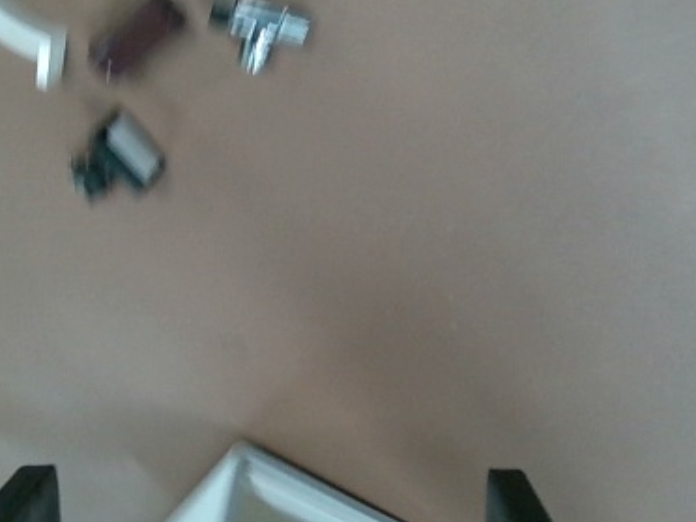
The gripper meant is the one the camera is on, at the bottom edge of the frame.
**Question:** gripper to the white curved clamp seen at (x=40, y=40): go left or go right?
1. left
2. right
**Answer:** 1. left

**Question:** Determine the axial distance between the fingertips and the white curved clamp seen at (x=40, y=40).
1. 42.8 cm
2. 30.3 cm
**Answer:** 2. 30.3 cm

